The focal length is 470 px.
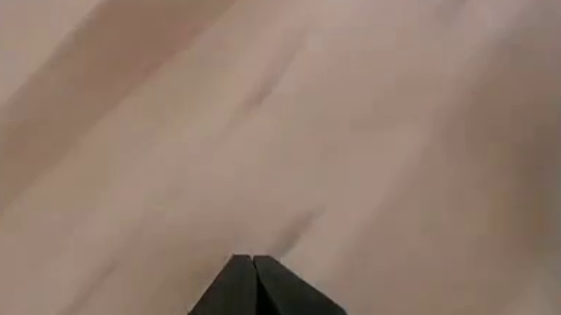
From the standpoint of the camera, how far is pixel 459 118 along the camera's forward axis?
13.3 cm

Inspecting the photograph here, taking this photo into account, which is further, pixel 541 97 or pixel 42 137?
pixel 541 97

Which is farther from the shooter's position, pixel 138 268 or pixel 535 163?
pixel 535 163

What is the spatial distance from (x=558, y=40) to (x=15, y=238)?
15.5 cm

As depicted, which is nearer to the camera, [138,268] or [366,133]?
[138,268]

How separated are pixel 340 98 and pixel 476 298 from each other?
6.1cm

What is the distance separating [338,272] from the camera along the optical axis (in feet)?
0.38

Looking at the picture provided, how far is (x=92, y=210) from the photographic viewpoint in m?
0.11

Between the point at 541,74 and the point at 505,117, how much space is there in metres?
0.02

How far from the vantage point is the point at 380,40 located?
134mm

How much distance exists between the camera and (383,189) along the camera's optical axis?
0.12 meters

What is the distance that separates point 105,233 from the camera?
106 millimetres

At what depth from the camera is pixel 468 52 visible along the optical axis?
138 mm

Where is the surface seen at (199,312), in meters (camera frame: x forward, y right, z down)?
(0.072, -0.013, 0.025)

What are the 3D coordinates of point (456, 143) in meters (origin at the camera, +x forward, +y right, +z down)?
(0.131, 0.046, -0.003)

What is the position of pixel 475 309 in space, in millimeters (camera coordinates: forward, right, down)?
(120, 48, 38)

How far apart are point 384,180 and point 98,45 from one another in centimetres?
8.2

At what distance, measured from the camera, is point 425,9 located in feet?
0.46

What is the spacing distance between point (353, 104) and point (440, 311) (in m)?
0.06

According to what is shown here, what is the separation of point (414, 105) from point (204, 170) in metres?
0.06

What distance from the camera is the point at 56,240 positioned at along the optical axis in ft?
0.34
